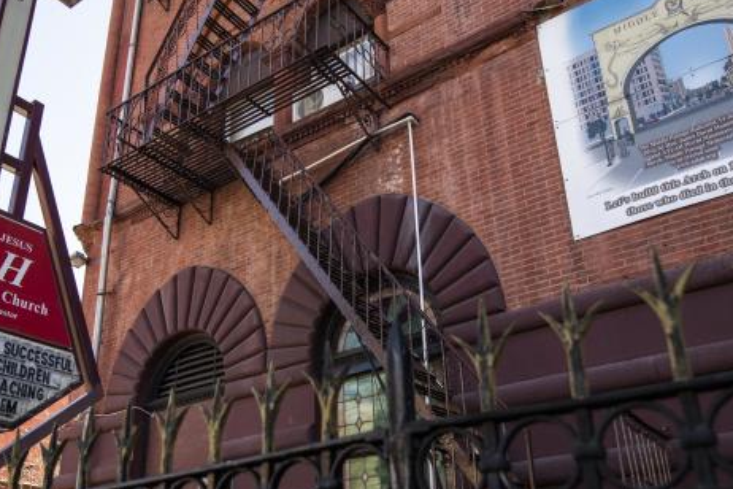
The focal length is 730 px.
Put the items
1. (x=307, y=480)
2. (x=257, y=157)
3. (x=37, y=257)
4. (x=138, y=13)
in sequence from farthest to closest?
(x=138, y=13) > (x=257, y=157) > (x=307, y=480) > (x=37, y=257)

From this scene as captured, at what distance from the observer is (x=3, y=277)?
7.06 m

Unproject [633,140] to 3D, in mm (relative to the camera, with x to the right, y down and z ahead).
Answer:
(2882, -1104, 8182)

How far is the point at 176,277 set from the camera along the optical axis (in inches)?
463

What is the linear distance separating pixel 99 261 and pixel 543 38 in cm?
873

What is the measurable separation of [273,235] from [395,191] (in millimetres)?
2079

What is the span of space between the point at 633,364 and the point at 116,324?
8714mm

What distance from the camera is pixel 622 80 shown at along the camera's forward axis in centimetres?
851

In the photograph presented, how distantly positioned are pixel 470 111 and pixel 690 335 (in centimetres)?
406

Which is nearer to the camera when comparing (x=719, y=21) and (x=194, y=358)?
(x=719, y=21)

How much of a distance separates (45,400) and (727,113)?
24.5ft

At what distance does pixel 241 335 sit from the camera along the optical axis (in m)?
10.4

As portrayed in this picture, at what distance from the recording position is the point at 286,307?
9965 mm

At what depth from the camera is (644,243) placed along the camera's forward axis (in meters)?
7.70

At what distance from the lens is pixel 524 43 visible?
9.57 meters

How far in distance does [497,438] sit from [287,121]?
10572 millimetres

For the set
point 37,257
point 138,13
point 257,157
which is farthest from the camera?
point 138,13

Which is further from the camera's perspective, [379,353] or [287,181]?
[287,181]

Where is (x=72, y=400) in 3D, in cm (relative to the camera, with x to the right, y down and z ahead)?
(-319, 169, 762)

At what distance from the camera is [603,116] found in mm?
8482

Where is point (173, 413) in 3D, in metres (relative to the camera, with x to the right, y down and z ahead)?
(-0.70, 0.61, 2.56)

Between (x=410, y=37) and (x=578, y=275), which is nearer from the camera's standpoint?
(x=578, y=275)

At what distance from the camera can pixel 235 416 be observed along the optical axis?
10.1m
